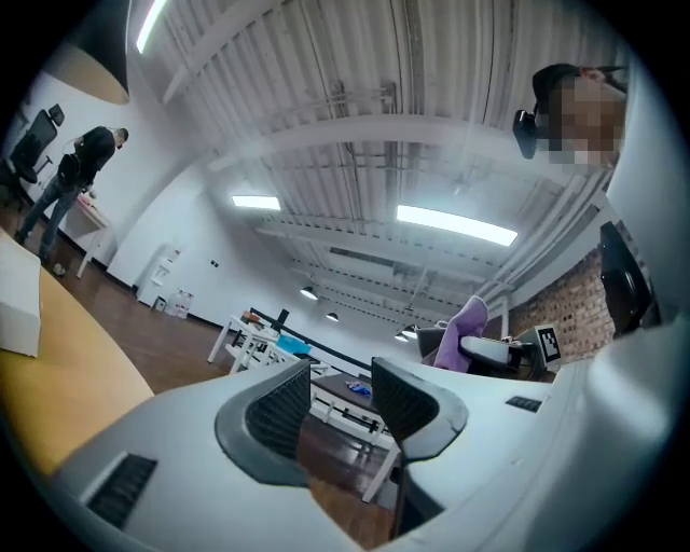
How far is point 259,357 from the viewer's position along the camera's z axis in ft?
8.029

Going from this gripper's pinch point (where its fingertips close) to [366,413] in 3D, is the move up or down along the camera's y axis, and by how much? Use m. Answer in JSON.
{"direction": "down", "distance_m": 0.841}

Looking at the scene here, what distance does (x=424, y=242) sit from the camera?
2.441 meters

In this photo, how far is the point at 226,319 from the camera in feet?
11.659

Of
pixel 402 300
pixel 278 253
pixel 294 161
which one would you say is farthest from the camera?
pixel 278 253

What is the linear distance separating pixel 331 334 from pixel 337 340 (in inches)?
8.96

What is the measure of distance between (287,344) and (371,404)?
1118 millimetres

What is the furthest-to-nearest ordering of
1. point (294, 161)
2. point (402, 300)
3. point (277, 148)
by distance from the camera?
point (402, 300) → point (294, 161) → point (277, 148)

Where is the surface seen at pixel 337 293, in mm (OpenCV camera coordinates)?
(-213, 613, 4594)

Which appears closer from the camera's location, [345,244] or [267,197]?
[267,197]

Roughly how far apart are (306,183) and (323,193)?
0.315 m

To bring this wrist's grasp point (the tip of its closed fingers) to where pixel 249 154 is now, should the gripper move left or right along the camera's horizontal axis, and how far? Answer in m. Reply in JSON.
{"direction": "left", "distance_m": 1.318}

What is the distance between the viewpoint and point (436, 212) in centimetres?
129.8

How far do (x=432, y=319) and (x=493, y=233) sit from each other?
365.7 centimetres

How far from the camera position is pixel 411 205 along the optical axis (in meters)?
1.371

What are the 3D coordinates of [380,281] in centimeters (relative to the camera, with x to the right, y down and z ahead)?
(84.0, 23.3, 388.5)

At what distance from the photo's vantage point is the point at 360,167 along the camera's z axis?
1.791 m

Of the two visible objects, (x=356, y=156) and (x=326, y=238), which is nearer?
(x=356, y=156)

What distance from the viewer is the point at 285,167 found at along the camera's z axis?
2.165 meters

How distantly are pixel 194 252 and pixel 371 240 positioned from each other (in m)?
3.498

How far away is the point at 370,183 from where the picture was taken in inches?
76.72

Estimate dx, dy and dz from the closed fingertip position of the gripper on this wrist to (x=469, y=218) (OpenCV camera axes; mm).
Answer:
(1075, -526, 1069)

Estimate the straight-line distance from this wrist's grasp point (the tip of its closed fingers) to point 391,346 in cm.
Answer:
441.1

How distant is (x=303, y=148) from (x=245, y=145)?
90.5 cm

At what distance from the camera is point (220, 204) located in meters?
2.789

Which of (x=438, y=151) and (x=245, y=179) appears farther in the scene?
(x=245, y=179)

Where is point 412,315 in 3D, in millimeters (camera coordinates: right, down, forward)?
(1856, 1196, 4241)
